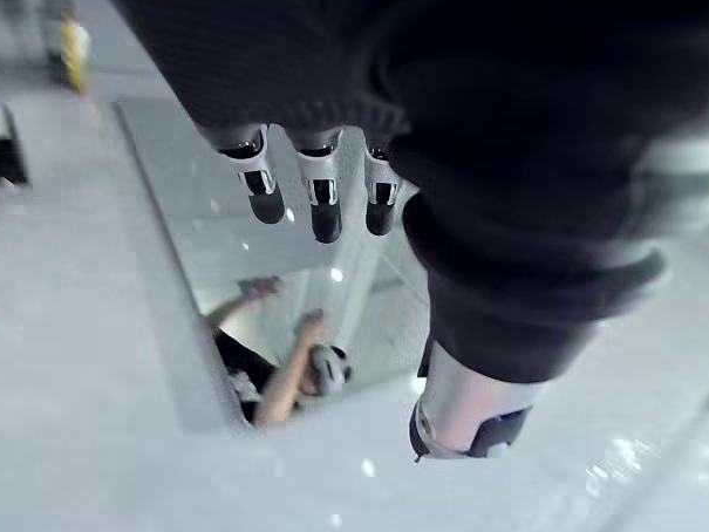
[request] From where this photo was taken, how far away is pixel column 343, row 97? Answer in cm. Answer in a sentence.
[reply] Pixel column 343, row 97 has a depth from the camera of 6.6 centimeters.
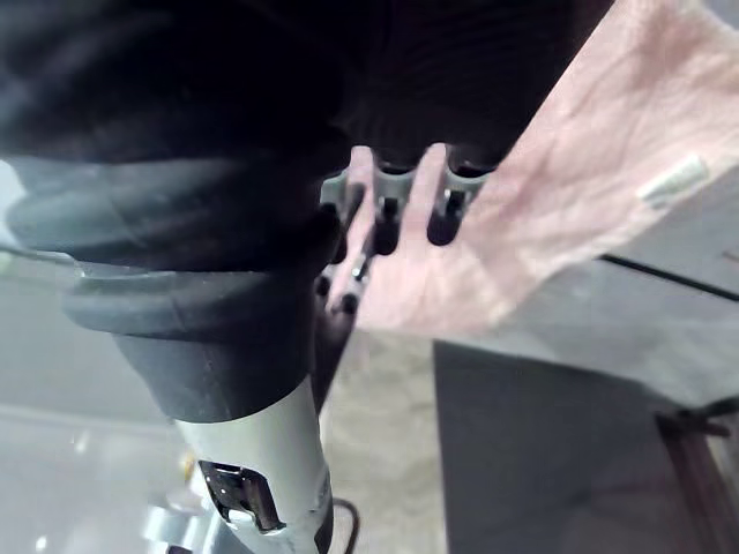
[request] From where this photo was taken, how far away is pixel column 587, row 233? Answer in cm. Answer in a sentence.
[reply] Pixel column 587, row 233 has a depth from the camera of 33.7 centimeters.
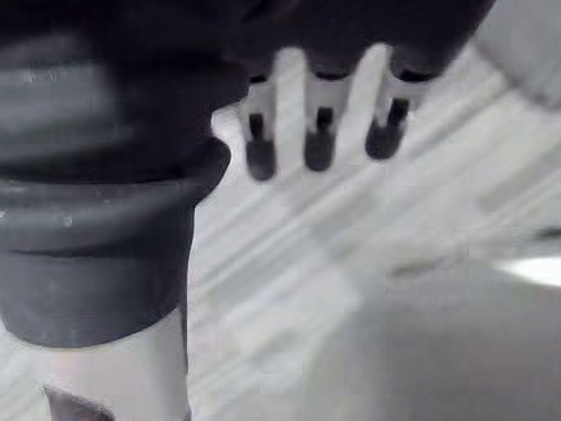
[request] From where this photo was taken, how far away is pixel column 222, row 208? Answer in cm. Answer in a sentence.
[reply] Pixel column 222, row 208 has a depth from the camera of 64.9 centimeters.
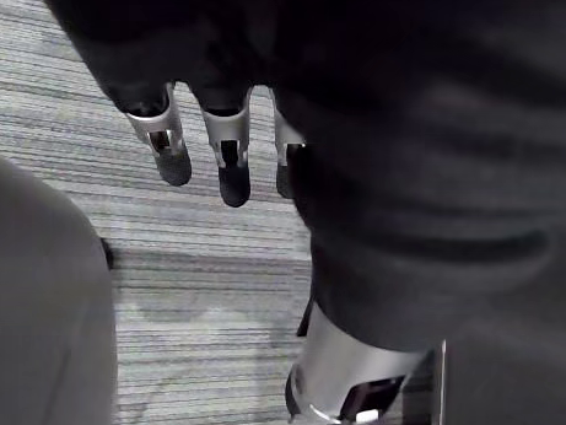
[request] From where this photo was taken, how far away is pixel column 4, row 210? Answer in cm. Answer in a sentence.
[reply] Pixel column 4, row 210 has a depth from the camera of 15.3 centimeters.
